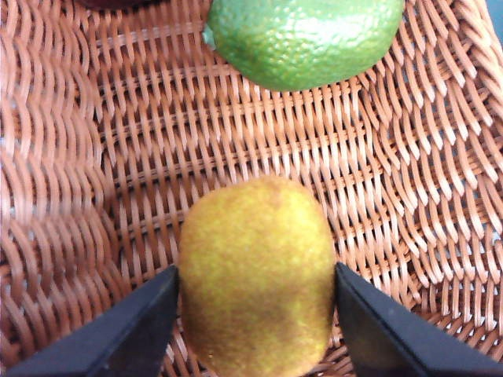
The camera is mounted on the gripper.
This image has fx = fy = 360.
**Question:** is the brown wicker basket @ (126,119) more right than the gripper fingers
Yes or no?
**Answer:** No.

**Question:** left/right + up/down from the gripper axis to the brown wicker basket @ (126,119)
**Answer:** 5.9 centimeters left; 4.4 centimeters up.

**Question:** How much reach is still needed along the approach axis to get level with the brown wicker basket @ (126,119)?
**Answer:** Approx. 5.6 centimeters.

